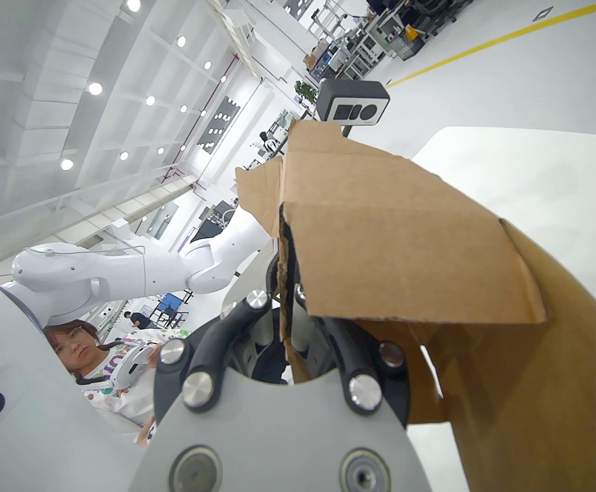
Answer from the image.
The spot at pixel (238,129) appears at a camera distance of 6.0 metres.
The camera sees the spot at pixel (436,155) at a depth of 0.5 metres.
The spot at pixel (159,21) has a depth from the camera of 3.6 metres.
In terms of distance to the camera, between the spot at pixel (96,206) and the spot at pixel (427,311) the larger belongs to the spot at pixel (96,206).
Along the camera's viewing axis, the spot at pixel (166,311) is 4.5 metres out.
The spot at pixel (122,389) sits 0.7 metres from the camera.
